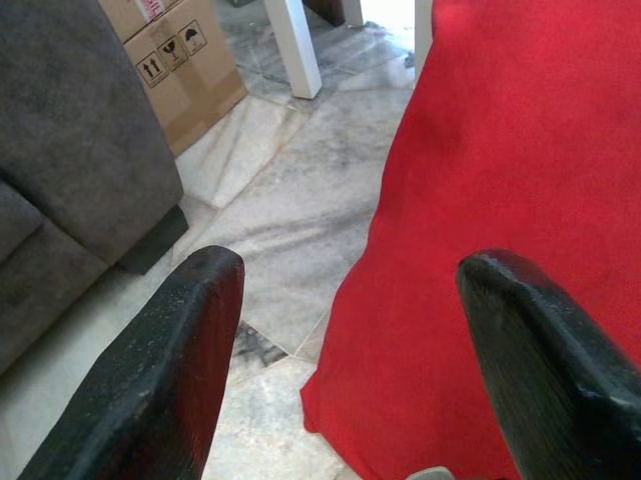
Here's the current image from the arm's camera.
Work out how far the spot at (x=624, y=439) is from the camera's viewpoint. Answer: As far as I can tell, the spot at (x=624, y=439) is 5.2 cm from the camera.
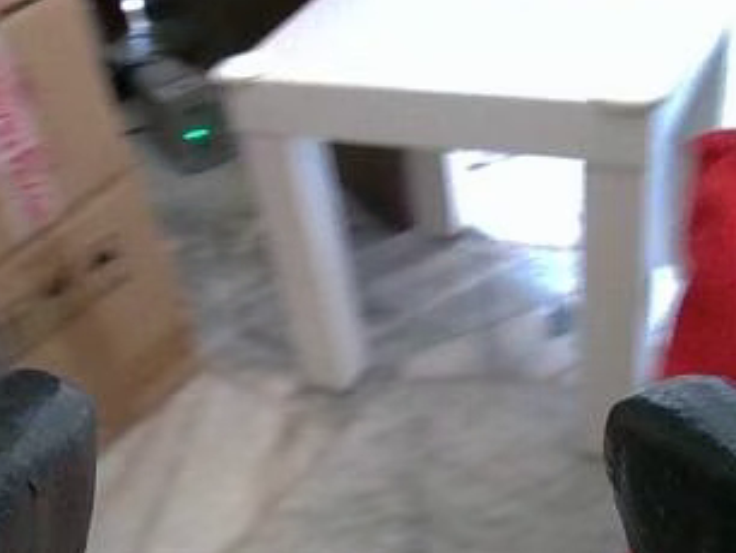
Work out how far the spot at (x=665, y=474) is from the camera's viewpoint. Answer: As far as I can tell, the spot at (x=665, y=474) is 8.9 cm from the camera.
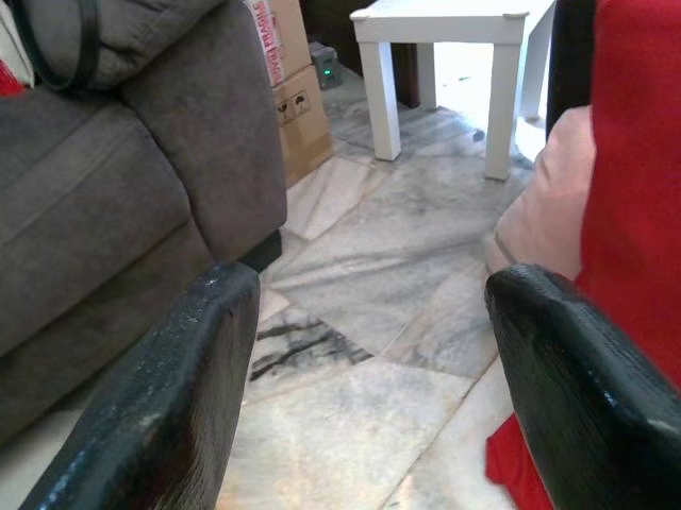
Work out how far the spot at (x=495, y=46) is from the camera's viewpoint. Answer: As far as I can tell, the spot at (x=495, y=46) is 78.2 cm from the camera.
